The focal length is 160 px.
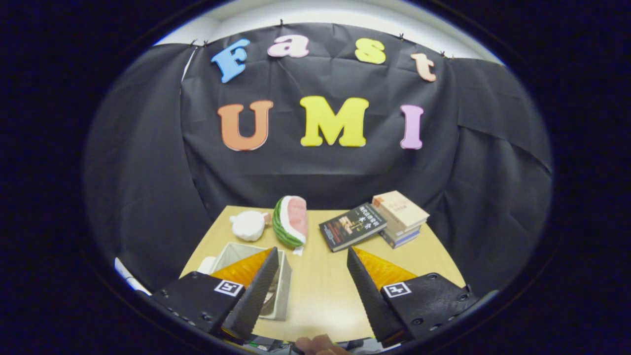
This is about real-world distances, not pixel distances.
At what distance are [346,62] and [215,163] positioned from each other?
3.390 ft

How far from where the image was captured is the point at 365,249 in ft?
1.955

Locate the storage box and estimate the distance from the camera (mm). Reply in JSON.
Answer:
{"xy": [283, 286], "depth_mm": 336}

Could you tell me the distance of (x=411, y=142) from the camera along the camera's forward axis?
2.725 feet

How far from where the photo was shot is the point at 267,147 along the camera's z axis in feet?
2.707

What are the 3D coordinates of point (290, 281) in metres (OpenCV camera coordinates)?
(-0.102, 0.402, 0.433)

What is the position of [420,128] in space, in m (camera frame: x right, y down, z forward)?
(0.626, -0.370, 0.791)

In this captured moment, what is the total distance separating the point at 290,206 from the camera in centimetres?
67.9

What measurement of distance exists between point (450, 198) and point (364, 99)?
39.80 inches

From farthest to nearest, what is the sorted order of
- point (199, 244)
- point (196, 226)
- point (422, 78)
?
1. point (196, 226)
2. point (422, 78)
3. point (199, 244)

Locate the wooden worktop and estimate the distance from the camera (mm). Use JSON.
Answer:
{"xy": [320, 276], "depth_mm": 466}

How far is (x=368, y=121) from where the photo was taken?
78.7 centimetres

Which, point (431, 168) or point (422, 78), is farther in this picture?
point (431, 168)

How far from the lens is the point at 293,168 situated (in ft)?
2.890

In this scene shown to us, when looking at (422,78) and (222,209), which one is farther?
(222,209)

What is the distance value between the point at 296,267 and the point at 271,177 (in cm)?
59.0

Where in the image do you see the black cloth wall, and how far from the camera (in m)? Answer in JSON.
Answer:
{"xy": [320, 172], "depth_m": 0.897}

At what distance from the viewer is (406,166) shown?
2.936 feet

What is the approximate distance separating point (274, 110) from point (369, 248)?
0.897m

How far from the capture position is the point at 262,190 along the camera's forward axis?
93.0cm
